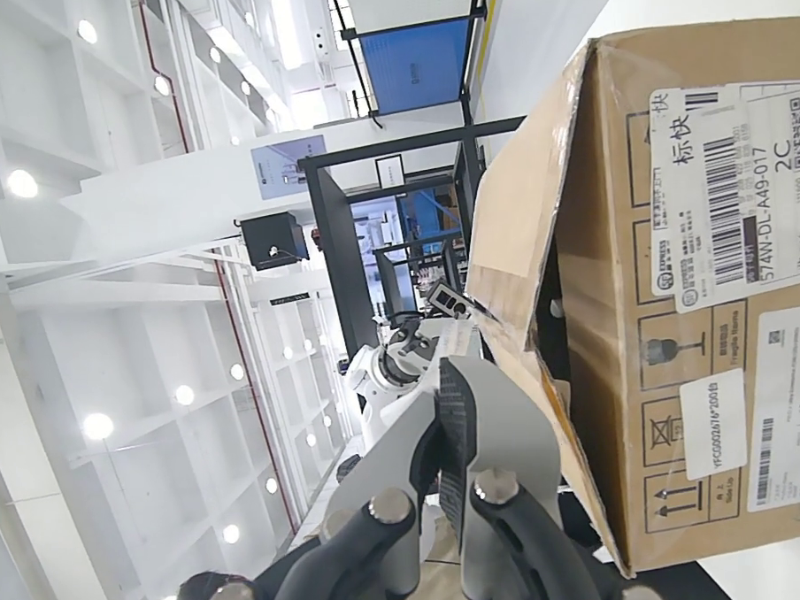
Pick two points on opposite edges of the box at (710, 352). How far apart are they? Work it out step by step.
True size ≈ 23.9 cm
Opposite edges: (710, 23), (710, 557)
Size in pixels = 557 - 23 = 534 px
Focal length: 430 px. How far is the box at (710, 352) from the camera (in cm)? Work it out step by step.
Depth = focal length * true size / size in pixels = 430 * 23.9 / 534 = 19.2 cm
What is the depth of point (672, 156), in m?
0.158
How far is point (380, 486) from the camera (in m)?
0.091
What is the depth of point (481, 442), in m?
0.096
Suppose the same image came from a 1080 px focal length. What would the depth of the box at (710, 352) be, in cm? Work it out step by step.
Depth = focal length * true size / size in pixels = 1080 * 23.9 / 534 = 48.3 cm
